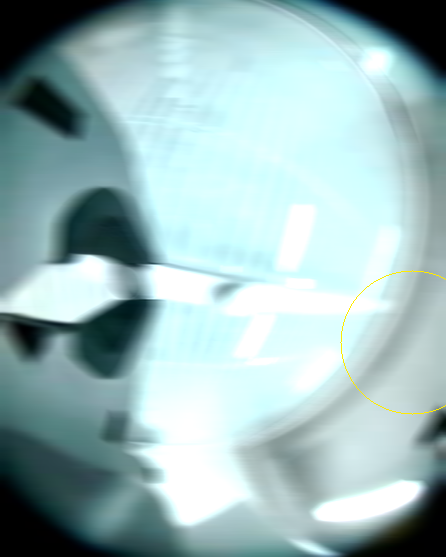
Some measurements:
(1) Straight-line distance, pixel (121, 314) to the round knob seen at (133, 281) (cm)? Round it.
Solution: Approx. 3 centimeters
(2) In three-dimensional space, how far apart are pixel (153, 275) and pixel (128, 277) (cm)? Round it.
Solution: Approx. 2 centimeters
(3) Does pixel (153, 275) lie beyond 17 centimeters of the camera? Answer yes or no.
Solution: No
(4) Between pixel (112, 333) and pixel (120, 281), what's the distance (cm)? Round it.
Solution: Approx. 5 centimeters
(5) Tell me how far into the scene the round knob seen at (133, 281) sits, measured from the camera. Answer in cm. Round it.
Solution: Approx. 10 centimeters
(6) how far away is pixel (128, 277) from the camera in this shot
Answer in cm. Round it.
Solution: Approx. 9 centimeters
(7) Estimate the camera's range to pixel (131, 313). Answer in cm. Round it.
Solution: Approx. 8 centimeters
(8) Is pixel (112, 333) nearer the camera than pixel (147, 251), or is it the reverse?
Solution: Pixel (112, 333)
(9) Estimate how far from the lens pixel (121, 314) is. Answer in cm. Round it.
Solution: Approx. 8 centimeters
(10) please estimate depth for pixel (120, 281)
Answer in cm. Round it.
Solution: Approx. 9 centimeters
